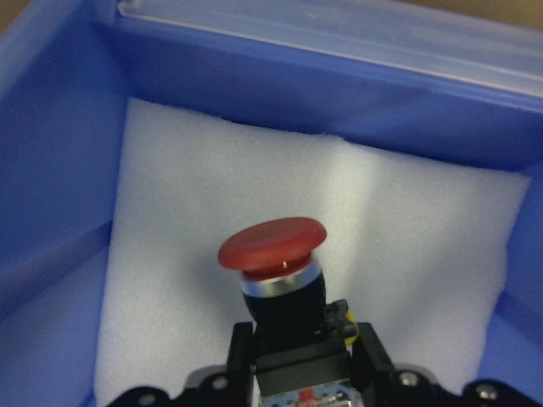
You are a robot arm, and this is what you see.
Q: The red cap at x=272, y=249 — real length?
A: roughly 3.9 centimetres
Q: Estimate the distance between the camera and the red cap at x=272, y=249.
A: roughly 13.1 centimetres
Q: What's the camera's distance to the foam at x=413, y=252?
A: roughly 17.9 centimetres
